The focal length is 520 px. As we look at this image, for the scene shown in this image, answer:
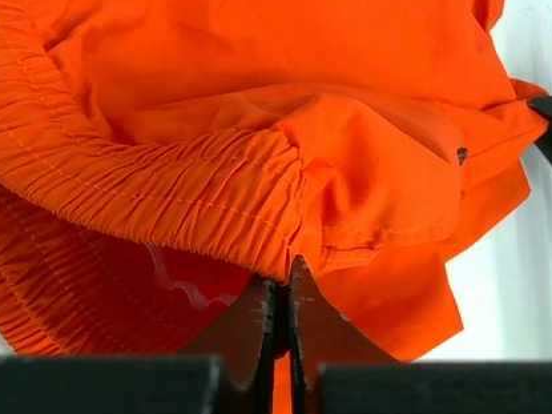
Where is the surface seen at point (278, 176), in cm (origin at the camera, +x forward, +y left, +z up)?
(15.3, -0.1, 0.9)

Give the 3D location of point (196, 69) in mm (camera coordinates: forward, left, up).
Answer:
(244, 38, 65)

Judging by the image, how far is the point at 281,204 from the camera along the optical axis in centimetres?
14.5

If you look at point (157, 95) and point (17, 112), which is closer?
point (17, 112)

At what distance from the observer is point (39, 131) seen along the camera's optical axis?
157mm

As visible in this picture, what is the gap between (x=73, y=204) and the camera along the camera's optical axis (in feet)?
0.474

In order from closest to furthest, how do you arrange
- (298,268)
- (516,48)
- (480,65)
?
(298,268)
(480,65)
(516,48)

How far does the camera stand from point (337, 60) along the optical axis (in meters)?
0.312

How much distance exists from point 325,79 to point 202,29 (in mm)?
88

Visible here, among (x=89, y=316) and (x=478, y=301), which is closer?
(x=89, y=316)

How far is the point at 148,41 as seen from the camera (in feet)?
0.751

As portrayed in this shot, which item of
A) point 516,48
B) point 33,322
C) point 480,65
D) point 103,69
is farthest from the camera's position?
point 516,48

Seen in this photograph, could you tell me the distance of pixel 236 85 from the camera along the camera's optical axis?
0.257m

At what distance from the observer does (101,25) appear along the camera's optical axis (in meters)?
0.210

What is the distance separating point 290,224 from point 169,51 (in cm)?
13.2

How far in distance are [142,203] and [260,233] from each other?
0.115 feet

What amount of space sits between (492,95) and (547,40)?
0.806ft

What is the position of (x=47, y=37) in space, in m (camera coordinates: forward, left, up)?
(0.196, 0.087, 0.065)

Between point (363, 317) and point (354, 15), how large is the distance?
0.188 metres

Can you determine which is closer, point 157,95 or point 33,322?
point 33,322

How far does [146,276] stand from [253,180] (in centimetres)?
5.8

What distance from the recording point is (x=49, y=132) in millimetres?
158

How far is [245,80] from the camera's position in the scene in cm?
26.2
